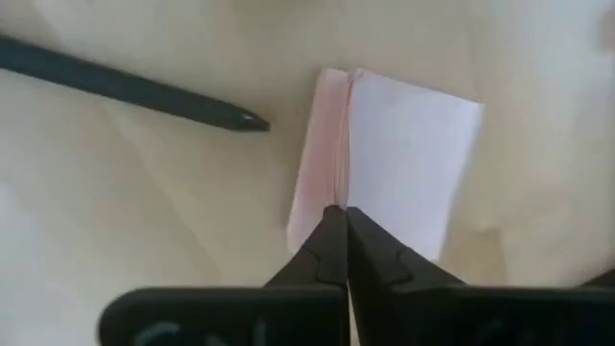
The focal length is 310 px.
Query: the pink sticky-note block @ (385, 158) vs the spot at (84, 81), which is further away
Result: the pink sticky-note block @ (385, 158)
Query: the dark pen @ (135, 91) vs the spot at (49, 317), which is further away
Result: the spot at (49, 317)
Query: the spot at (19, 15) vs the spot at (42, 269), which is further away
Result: the spot at (42, 269)
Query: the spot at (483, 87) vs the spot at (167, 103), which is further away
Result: the spot at (483, 87)
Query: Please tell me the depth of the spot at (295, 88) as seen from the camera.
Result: 12.3 centimeters
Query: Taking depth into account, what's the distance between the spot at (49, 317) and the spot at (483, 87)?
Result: 21.6 centimeters
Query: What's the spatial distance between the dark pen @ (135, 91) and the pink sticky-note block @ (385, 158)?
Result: 10.3 centimeters
